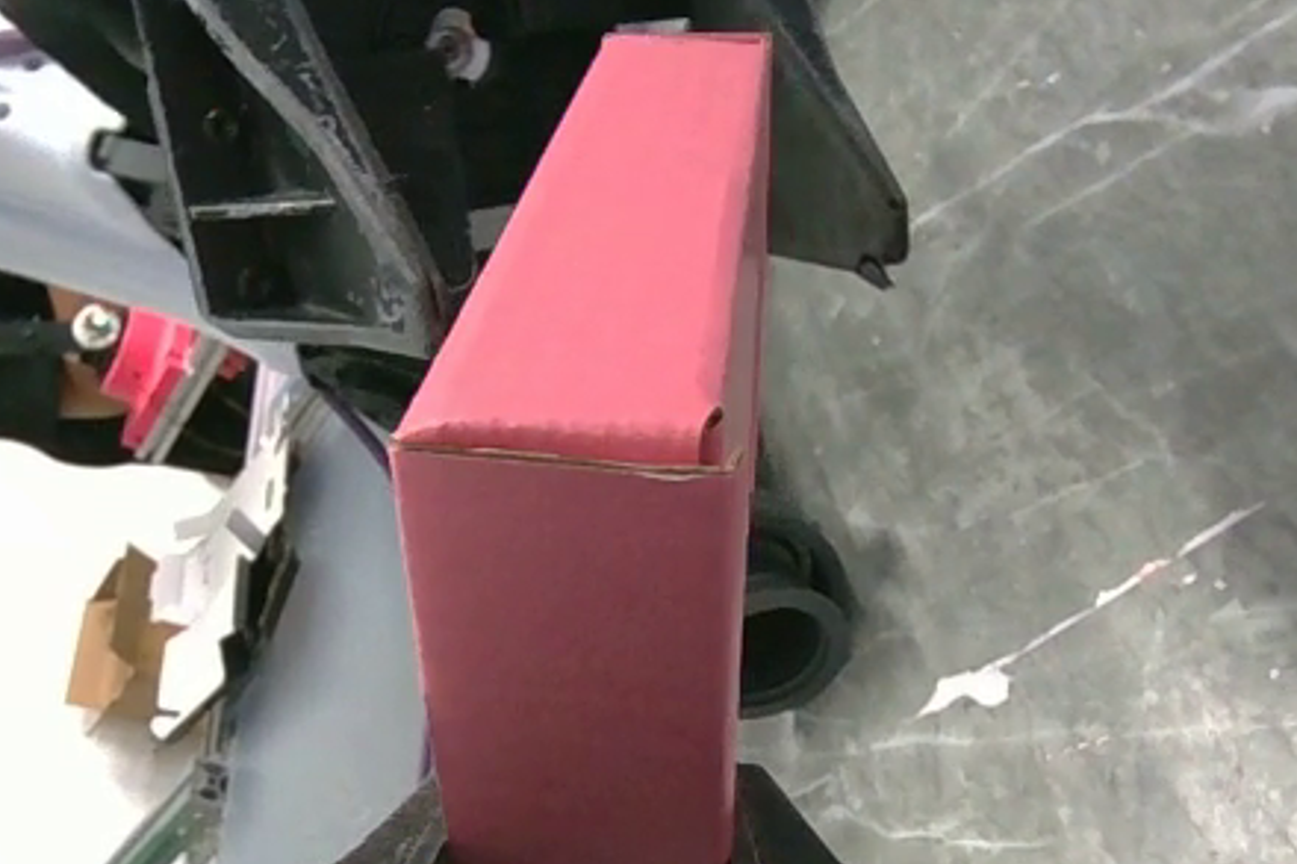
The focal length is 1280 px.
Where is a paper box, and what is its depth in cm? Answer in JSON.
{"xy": [579, 426], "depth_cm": 8.9}
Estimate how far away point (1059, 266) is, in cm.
39.8
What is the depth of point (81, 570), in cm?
293.7
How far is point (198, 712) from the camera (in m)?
0.95
